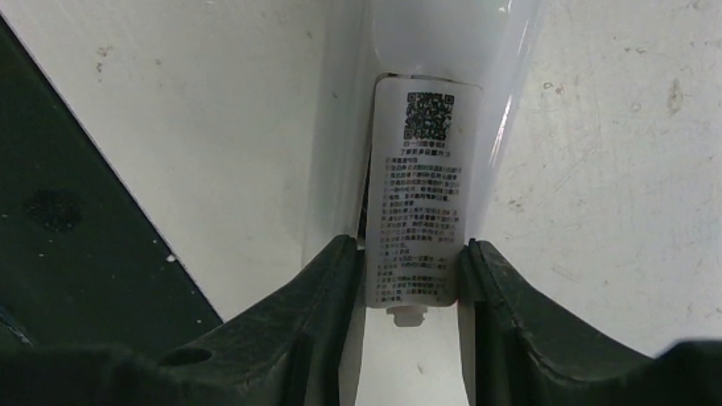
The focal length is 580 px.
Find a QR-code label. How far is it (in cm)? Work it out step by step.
Position in the image: (428, 121)
Opposite edges: (405, 114), (452, 118)
Span in the image = √((452 − 405)² + (118 − 114)²) = 47 px
Actual span ≈ 1.1 cm
Depth = focal length × actual span / span in the image = 580 × 1.1 / 47 = 13.6 cm
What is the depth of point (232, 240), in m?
0.18
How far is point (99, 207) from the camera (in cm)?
16.6
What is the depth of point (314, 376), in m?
0.07
